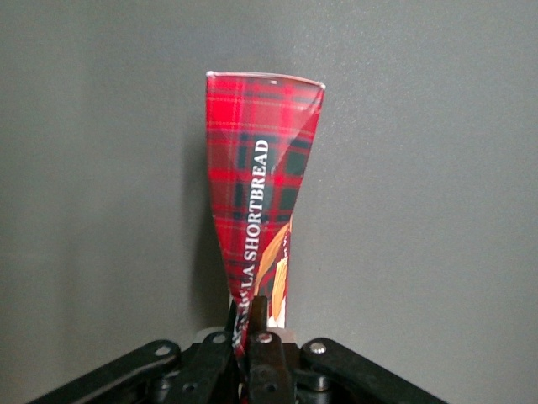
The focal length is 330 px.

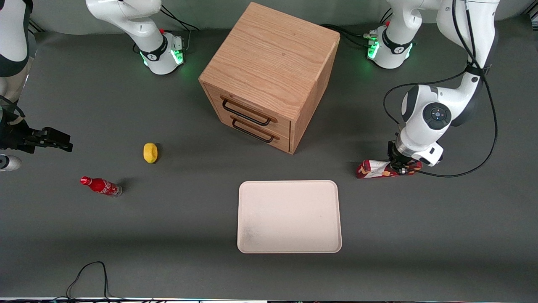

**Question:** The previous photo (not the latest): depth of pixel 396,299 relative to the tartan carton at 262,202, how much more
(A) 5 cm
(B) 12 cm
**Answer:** B

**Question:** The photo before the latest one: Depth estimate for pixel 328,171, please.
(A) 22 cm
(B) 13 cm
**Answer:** A

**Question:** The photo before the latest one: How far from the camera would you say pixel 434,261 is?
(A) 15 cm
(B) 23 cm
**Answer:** B

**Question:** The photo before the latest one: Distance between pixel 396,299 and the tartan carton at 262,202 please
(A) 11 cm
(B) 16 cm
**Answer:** B

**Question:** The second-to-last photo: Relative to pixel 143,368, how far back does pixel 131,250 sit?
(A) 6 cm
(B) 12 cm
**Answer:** B

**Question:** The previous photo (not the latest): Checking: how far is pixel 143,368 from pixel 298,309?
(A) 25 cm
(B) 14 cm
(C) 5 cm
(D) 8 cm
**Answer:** B

